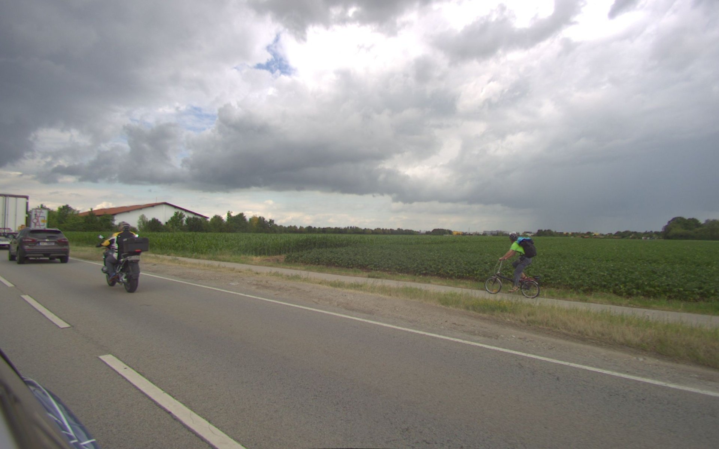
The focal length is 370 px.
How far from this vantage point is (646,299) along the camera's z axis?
9.74m

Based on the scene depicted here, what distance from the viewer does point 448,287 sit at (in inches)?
483

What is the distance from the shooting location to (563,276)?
38.0ft

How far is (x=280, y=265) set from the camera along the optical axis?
19.5 metres

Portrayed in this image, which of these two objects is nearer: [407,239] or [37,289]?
[37,289]

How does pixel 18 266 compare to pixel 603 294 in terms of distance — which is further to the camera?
pixel 18 266

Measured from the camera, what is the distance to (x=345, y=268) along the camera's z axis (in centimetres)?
1744

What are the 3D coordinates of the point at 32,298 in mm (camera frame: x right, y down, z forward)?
(-6893, 1563, 8019)

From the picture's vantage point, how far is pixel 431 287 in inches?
483

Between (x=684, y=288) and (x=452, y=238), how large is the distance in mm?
47123

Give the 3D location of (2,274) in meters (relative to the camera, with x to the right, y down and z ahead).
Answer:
(-11.98, 1.68, 12.76)

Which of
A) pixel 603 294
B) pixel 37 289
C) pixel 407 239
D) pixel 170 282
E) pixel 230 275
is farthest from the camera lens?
pixel 407 239

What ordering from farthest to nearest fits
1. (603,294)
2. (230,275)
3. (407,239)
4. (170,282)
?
(407,239) > (230,275) > (170,282) > (603,294)

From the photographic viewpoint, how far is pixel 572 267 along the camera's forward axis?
13.0m

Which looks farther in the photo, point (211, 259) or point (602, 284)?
point (211, 259)

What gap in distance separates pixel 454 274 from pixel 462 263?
80 centimetres

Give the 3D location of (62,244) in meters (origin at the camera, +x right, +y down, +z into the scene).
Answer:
(-12.69, 0.89, 16.28)

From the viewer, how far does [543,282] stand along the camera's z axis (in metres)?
10.2

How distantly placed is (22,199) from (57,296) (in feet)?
86.6

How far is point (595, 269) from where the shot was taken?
12072mm

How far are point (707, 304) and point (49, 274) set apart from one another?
19398 mm

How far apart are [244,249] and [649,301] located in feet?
73.9

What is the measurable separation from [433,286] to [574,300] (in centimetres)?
417
